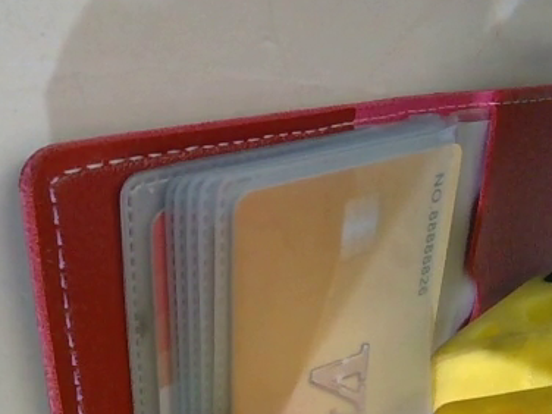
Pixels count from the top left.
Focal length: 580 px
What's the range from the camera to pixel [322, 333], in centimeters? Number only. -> 9.7
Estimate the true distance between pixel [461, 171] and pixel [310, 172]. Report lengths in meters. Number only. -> 0.051
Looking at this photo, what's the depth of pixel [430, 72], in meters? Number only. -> 0.117
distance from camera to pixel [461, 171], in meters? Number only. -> 0.124
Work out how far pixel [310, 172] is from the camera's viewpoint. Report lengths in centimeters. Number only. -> 8.6
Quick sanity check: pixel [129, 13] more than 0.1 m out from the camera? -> No
